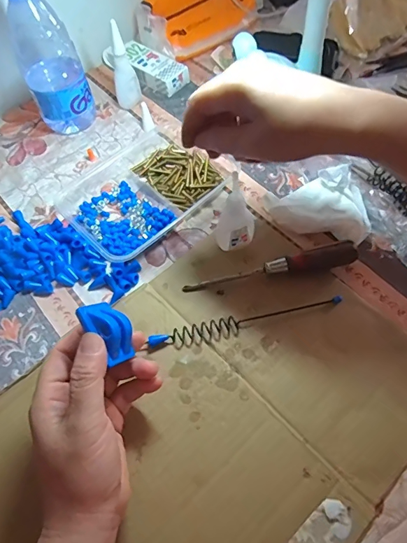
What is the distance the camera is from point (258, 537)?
0.277 meters

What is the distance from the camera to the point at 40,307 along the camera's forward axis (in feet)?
1.240

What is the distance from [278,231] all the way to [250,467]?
0.215 m

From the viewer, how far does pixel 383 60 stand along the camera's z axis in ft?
1.743

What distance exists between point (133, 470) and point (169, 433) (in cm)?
3.6

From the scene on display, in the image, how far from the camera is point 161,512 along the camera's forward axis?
0.284 m

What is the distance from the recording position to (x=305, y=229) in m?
0.399

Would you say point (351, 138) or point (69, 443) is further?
point (351, 138)

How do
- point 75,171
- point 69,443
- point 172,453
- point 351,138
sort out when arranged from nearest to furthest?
point 69,443 < point 351,138 < point 172,453 < point 75,171

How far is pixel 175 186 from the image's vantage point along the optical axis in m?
0.435

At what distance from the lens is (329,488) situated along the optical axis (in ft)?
0.952

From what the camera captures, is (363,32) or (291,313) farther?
(363,32)

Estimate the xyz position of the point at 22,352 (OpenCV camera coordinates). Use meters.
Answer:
(-0.156, 0.070, 0.355)

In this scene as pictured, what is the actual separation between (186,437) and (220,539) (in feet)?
0.224

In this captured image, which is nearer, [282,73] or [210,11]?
[282,73]

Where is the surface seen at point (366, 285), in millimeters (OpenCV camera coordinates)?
(147, 12, 373)

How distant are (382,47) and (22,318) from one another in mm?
549

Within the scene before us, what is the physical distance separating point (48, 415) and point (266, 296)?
200 mm

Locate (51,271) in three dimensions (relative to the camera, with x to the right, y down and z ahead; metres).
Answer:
(-0.144, 0.000, 0.390)

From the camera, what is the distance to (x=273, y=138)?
0.269 meters

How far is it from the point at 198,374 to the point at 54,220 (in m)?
0.218

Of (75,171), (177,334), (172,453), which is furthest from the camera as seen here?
(75,171)

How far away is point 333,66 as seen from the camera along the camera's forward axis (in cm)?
52.2
